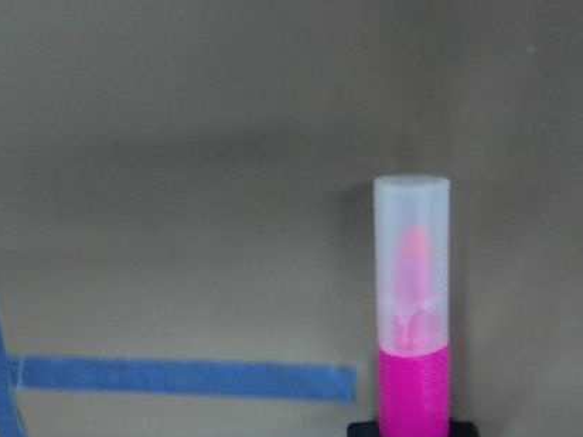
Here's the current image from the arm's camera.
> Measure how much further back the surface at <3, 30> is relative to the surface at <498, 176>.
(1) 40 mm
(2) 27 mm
2
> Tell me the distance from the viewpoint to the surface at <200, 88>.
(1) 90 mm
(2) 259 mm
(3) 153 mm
3
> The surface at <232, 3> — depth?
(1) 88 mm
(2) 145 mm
2
